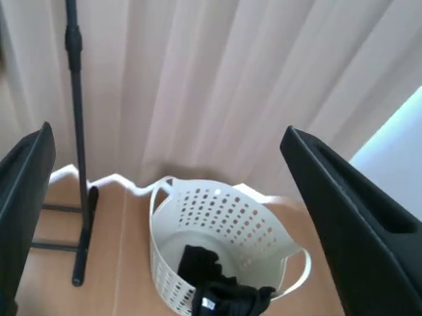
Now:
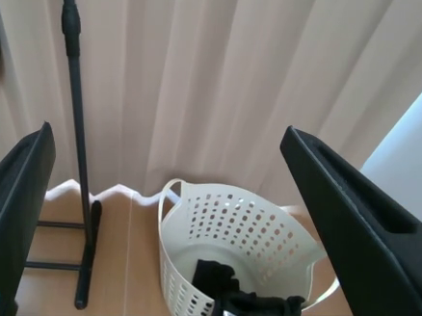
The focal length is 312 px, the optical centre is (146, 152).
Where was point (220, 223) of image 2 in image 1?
[207, 214]
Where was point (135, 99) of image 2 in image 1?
[132, 96]
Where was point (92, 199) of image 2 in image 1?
[89, 185]
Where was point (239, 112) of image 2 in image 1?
[231, 112]
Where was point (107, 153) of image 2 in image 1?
[104, 143]
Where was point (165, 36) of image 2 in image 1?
[162, 41]
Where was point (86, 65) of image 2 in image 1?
[85, 65]
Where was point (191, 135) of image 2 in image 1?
[184, 130]
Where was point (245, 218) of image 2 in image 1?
[230, 211]
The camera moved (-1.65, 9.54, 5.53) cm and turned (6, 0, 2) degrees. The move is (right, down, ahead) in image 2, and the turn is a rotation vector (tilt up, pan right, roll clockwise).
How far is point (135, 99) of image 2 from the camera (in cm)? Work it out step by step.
Same point in image 1: (132, 96)
Lens distortion: small
Without the rotation = (132, 96) rotated by (-6, 0, -2) degrees = (131, 130)
Shift in y = 130 - 99 = 31 px
Pixels from centre = 130 - 152 = -22 px
Depth = (focal length * move down - pixels from centre * move ahead) / shift = (312 * 9.54 - (-22) * 5.53) / 31 = (2976.48 - (-121.66)) / 31 = 3098.14 / 31 = 99.9 cm
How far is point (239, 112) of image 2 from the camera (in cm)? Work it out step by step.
Same point in image 1: (231, 112)
Lens distortion: small
Without the rotation = (231, 112) rotated by (-6, 0, -2) degrees = (229, 142)
Shift in y = 142 - 112 = 30 px
Pixels from centre = 142 - 152 = -10 px
Depth = (focal length * move down - pixels from centre * move ahead) / shift = (312 * 9.54 - (-10) * 5.53) / 30 = (2976.48 - (-55.3)) / 30 = 3031.78 / 30 = 101.1 cm
